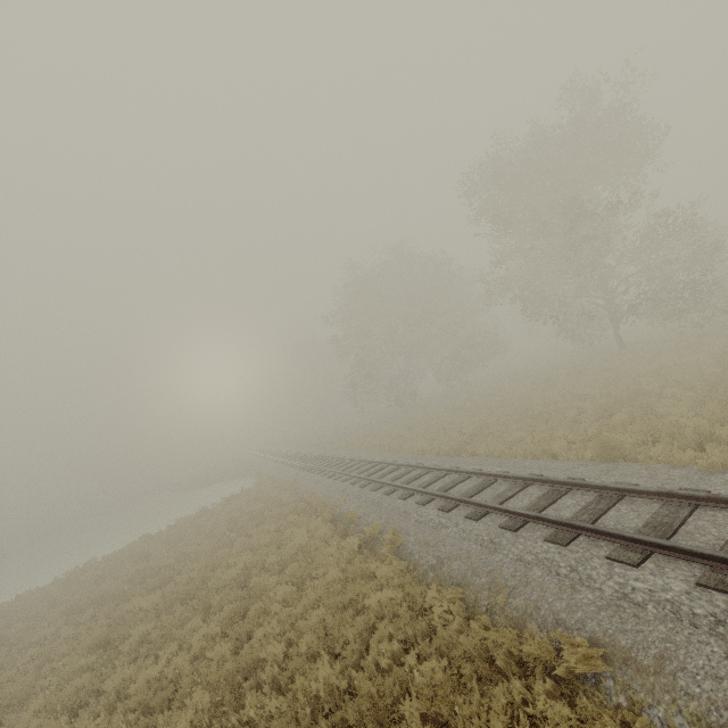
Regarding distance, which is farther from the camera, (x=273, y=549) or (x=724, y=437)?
(x=273, y=549)

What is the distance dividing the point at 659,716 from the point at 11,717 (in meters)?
13.7

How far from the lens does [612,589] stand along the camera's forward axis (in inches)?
215

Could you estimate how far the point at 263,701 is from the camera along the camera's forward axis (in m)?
6.28

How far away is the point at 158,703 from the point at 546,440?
1232 centimetres

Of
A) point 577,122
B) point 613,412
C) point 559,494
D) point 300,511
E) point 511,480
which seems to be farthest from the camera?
point 577,122

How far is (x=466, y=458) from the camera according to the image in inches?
577

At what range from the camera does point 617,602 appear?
5.26 m

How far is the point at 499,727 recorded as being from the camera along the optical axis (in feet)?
13.8

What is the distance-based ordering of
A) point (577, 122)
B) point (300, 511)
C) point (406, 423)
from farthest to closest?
point (406, 423)
point (577, 122)
point (300, 511)

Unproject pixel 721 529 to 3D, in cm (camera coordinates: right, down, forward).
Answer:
(554, 256, 564)

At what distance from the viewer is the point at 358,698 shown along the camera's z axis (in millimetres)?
5426

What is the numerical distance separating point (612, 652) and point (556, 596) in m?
1.18

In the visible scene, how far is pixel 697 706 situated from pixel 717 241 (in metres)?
26.1

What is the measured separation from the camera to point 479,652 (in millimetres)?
5680

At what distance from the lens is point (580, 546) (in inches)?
256

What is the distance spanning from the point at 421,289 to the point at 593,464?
31878 mm

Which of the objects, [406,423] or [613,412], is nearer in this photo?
[613,412]

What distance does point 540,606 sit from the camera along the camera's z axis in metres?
5.75

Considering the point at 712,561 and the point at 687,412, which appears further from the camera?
the point at 687,412
